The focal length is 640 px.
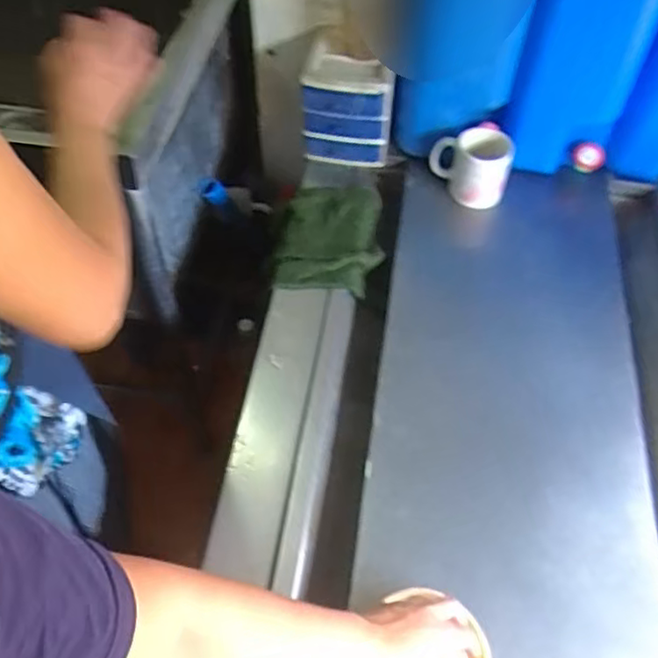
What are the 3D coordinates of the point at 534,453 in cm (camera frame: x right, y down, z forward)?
(24.8, 14.9, 78.6)

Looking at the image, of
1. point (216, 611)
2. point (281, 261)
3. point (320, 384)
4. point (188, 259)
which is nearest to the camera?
point (216, 611)

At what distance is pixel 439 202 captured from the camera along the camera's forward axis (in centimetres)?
101.7

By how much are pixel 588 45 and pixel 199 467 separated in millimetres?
943

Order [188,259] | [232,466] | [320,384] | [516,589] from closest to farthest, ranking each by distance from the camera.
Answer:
[516,589] → [232,466] → [320,384] → [188,259]

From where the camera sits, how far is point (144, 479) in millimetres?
1188

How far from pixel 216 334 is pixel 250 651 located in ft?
3.79

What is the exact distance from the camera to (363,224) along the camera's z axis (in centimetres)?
102.2

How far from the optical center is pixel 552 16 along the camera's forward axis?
2.732 feet

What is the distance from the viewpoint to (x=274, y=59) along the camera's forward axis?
110.4 cm

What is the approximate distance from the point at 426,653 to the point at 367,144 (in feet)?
2.42

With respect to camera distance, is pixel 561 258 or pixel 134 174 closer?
pixel 134 174

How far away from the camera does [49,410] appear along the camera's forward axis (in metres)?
0.65

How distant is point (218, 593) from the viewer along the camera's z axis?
38.5 cm

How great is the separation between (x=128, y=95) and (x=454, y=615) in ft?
2.09

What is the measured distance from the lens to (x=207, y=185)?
43.73 inches

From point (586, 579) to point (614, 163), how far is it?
643 millimetres

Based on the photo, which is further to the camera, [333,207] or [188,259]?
[188,259]

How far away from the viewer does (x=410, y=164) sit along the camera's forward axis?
3.448 feet

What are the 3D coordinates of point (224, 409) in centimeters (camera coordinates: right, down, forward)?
(-20.8, 15.9, 126.7)

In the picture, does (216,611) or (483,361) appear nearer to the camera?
(216,611)

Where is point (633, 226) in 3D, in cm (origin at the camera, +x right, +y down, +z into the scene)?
(50.2, -16.9, 106.3)

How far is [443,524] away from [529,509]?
0.10 metres
